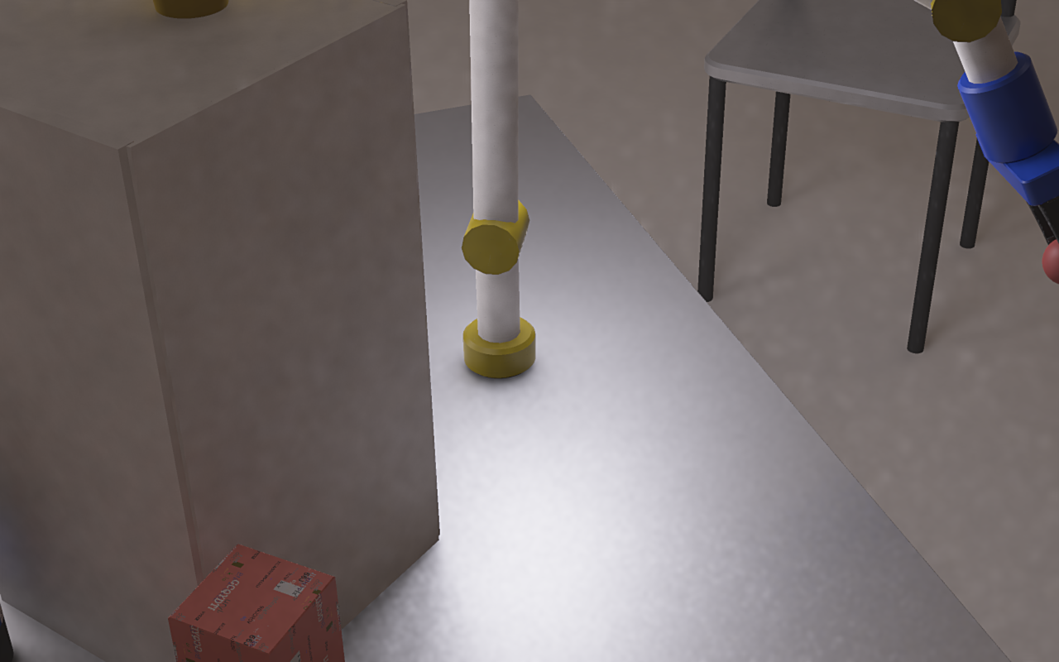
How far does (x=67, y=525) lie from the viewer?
1134mm

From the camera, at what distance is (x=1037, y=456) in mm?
2375

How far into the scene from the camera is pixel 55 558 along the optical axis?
46.18 inches

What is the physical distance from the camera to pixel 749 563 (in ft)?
4.234

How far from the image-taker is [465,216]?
1.782 m

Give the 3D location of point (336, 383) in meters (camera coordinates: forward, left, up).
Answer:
(1.121, 0.140, -0.038)

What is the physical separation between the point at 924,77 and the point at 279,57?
167.0 centimetres

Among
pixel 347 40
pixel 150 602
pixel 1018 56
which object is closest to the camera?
pixel 347 40

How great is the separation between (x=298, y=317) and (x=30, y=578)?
348mm

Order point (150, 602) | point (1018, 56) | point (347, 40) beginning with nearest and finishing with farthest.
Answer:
point (347, 40) → point (150, 602) → point (1018, 56)

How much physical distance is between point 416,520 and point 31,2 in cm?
50.6

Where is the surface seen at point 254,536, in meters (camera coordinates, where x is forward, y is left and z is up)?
(1.095, 0.195, -0.146)

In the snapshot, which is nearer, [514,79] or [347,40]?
[347,40]

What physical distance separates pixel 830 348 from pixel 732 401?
1.190m

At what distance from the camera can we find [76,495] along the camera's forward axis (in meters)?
1.104

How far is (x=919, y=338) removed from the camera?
8.501 feet

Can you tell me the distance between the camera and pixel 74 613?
119.8cm

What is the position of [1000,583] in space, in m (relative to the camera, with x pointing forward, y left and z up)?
(2.144, -0.655, -0.351)

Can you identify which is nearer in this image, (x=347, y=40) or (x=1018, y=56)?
(x=347, y=40)

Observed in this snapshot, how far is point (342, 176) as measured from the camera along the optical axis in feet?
3.447

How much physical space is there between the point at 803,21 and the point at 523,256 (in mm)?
1127

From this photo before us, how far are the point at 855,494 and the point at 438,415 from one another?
1.289 ft

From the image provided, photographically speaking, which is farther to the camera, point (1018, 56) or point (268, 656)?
point (1018, 56)
